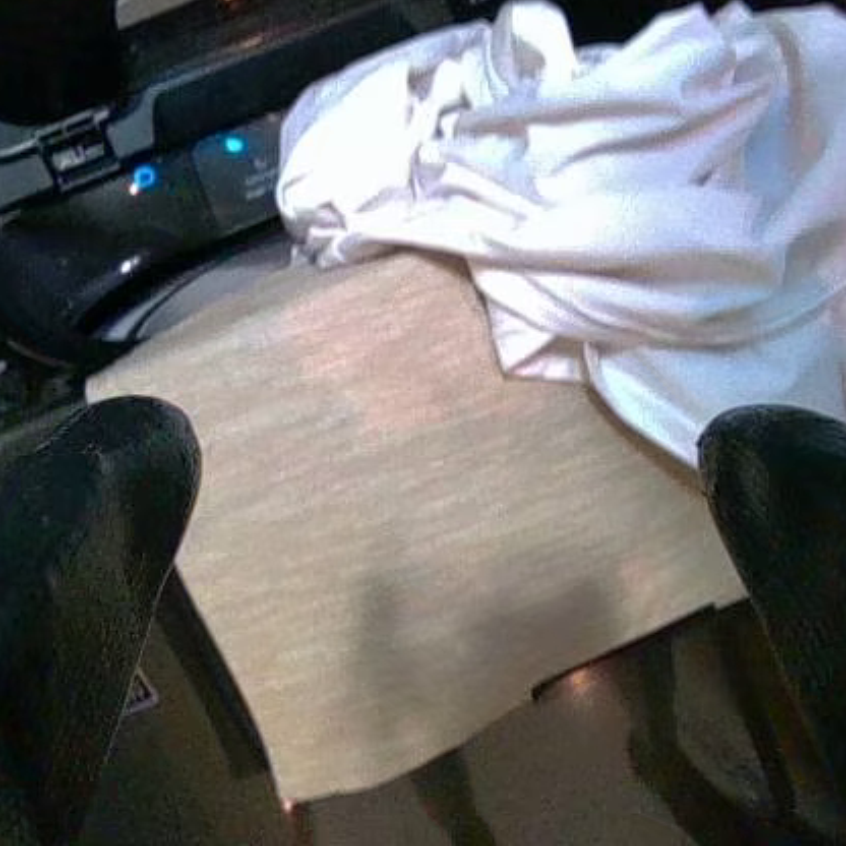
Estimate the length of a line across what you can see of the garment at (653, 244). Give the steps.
Physical span ≈ 13.6 cm
Edge pixels: (650, 437), (658, 18)
Span in the image = √((658 - 650)² + (437 - 18)²) = 419 px
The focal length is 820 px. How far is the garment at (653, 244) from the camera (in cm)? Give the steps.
Depth = focal length × physical span / span in the image = 820 × 13.6 / 419 = 26.6 cm
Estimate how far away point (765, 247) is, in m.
0.243
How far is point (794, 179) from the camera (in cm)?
25.3
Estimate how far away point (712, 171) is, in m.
0.248
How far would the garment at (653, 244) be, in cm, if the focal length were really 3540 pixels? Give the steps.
Depth = focal length × physical span / span in the image = 3540 × 13.6 / 419 = 114.9 cm
